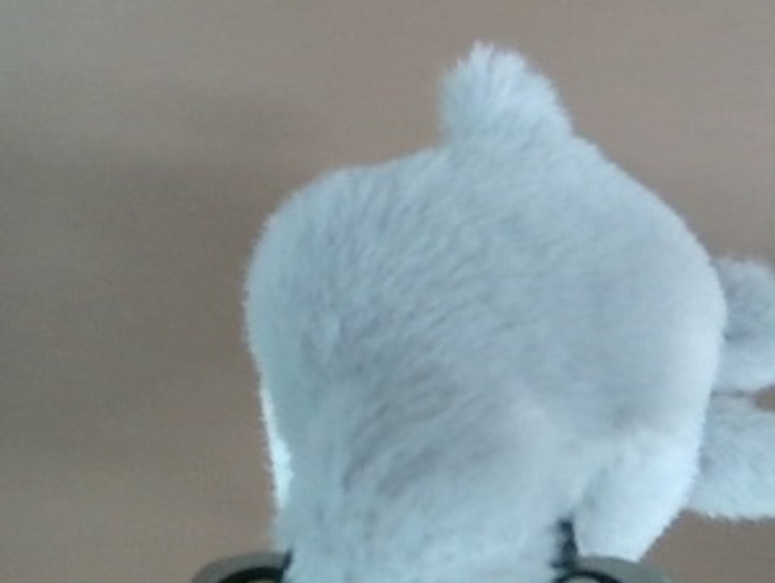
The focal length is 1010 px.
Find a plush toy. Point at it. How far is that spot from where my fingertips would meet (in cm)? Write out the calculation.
Where the fingertips would meet: at (444, 553), depth ≈ 16.4 cm
Plush toy: at (503, 350), depth ≈ 13.0 cm
Ahead = object depth − fingertip depth = 13.0 − 16.4 = -3.4 cm
Right of the fingertips ≈ 1.0 cm
Down from the fingertips ≈ -3.9 cm
Distance = √(ahead² + right² + down²) = √((-3.4)² + 1.0² + (-3.9)²) = 5.3 cm
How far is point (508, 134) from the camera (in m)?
0.15
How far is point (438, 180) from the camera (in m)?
0.14
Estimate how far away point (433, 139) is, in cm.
31.0
